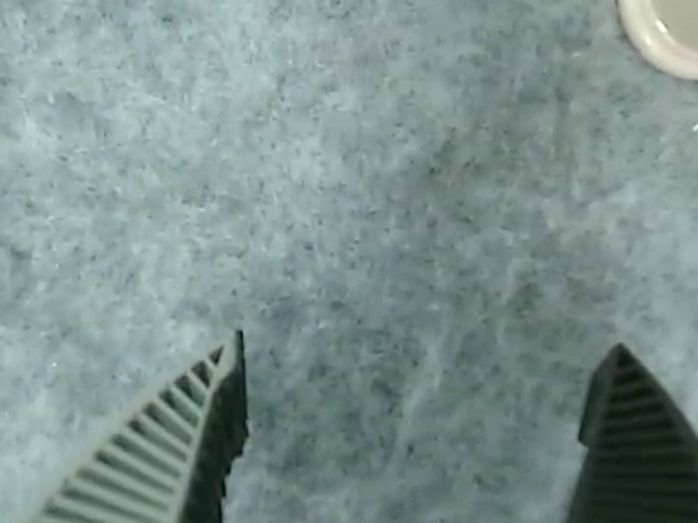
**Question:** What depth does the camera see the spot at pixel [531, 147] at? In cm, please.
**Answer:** I'd say 16.4 cm.

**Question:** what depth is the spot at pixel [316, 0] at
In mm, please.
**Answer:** Approximately 164 mm.

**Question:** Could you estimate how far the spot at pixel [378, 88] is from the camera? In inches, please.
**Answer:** Estimated at 6.3 in.

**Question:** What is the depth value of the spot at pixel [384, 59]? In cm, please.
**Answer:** The camera is 16.2 cm from the spot at pixel [384, 59].

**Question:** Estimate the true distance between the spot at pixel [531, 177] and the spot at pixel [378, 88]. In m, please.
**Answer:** ~0.042 m

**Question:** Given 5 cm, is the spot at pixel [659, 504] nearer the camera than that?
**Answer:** No.

